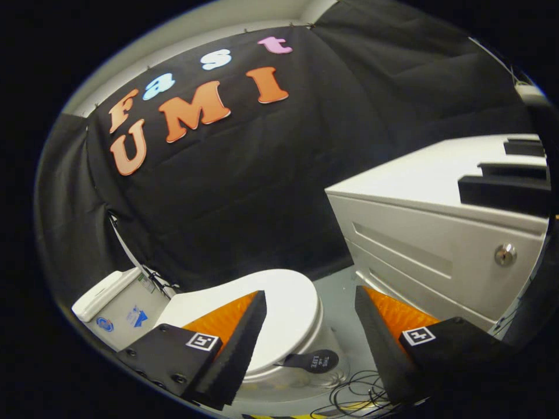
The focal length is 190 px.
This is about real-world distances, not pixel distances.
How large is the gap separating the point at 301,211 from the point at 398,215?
0.83 metres

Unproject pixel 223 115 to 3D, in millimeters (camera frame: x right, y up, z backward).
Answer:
(-307, 554, -850)

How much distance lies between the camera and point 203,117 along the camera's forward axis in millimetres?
846

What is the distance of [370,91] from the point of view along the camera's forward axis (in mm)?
804

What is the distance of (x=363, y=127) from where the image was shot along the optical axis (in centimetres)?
87.9

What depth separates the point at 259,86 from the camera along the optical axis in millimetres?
811

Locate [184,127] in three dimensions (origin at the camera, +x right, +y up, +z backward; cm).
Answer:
(-53.3, 50.9, -85.7)

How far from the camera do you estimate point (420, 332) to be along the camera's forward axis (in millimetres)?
54

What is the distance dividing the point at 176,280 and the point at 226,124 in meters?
1.29

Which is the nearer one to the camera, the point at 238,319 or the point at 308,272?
the point at 238,319

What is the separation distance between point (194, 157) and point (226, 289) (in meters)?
0.80

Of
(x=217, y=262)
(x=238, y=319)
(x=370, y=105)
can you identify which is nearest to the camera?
(x=238, y=319)

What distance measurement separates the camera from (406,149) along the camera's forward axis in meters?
0.84

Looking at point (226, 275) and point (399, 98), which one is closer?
point (399, 98)

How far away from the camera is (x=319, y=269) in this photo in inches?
40.67

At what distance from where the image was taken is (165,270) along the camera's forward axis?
1.22m

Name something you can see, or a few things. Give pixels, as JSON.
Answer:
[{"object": "toilet lid", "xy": [286, 308]}, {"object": "cabinet", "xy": [432, 256]}]

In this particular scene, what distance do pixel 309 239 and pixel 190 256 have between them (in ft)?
2.55
